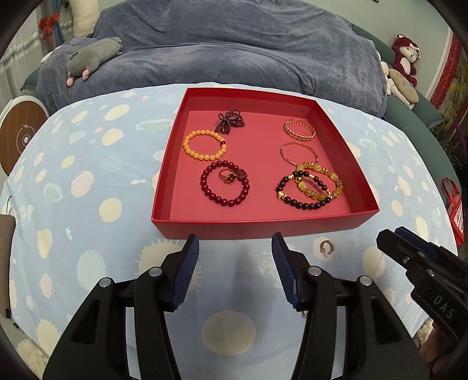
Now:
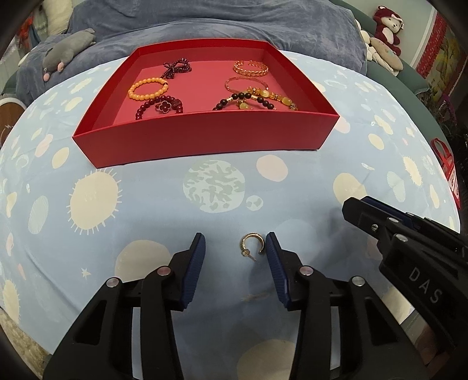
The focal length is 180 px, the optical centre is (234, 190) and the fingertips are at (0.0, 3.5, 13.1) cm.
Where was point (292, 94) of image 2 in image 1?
[337, 166]
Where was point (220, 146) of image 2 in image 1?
[289, 234]
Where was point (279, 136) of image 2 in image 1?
[334, 226]
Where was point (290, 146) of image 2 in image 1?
[337, 229]
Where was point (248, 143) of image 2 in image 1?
[308, 231]
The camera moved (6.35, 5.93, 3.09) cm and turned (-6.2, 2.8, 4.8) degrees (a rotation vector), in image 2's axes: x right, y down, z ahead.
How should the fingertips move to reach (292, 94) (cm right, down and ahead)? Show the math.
Same point in image 1: (337, 166)
Lens distortion: too large to triangulate
Depth ~ 20.7 cm
Right of the camera ~ 7.8 cm
Down from the camera ~ -12.8 cm
Offset = (right, down, depth) - fingertips = (7.8, -12.8, 20.7) - (0.0, 3.5, 13.1) = (7.8, -16.3, 7.6) cm
Would the fingertips close on that exact spot? no
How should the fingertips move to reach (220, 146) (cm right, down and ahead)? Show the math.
Same point in image 1: (289, 234)
Lens distortion: small
Without the rotation = (289, 234) rotated by (6.2, -2.8, -4.8) degrees = (281, 209)
Parallax in y = 209 - 146 = 63 px
Pixels from centre = 209 - 190 = 19 px
Depth = (focal length * move down - pixels from centre * move ahead) / parallax = (180 * 5.93 - 19 * 3.09) / 63 = (1067.4 - 58.71) / 63 = 1008.69 / 63 = 16.0 cm
Right of the camera = (x - centre x) * depth / focal length = (220 - 234) * 16.0 / 180 = -1.2 cm
Down from the camera = (y - centre y) * depth / focal length = (146 - 190) * 16.0 / 180 = -3.9 cm
Offset = (right, down, depth) - fingertips = (-1.2, -3.9, 16.0) - (0.0, 3.5, 13.1) = (-1.2, -7.4, 2.9) cm
Would the fingertips close on that exact spot? no
